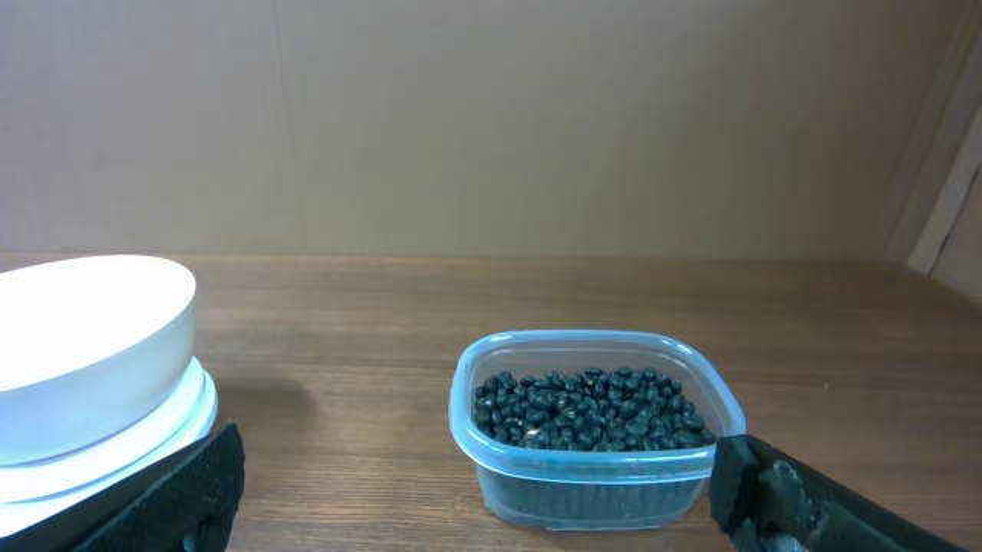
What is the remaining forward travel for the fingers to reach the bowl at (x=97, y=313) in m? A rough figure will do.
0.25 m
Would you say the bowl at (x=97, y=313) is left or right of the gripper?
left
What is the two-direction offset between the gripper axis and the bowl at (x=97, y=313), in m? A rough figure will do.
0.30 m left, then 0.11 m down
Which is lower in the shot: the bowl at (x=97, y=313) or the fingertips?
the fingertips
